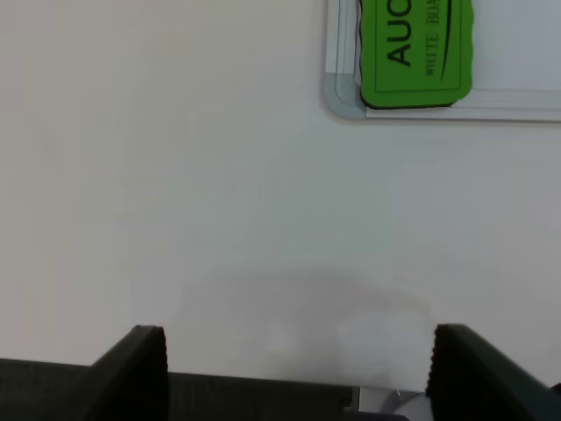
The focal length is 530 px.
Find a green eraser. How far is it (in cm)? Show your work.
Position in the image: (417, 41)
Endpoints: (361, 54), (472, 54)
Size in the image = 472 − 361 = 111 px
Actual size ≈ 6.0 cm
Depth = focal length × actual size ÷ size in the image = 530 × 6.0 ÷ 111 = 28.6 cm
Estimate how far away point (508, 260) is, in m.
0.326
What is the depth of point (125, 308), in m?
0.344
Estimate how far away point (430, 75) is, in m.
0.294
